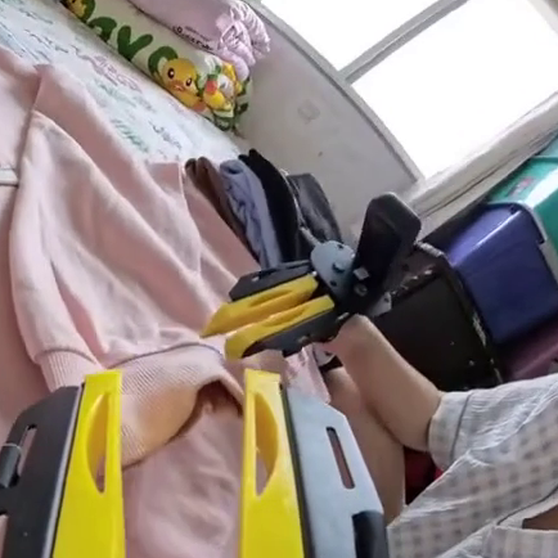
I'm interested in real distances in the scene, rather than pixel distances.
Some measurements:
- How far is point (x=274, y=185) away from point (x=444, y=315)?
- 916 millimeters
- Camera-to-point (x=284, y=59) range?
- 1821 millimeters
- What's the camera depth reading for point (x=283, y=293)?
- 314 millimeters
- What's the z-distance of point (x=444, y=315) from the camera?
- 1270 millimeters
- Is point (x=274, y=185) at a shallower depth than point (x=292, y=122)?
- yes
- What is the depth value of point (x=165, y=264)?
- 346 millimeters
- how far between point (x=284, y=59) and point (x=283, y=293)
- 1922 millimeters
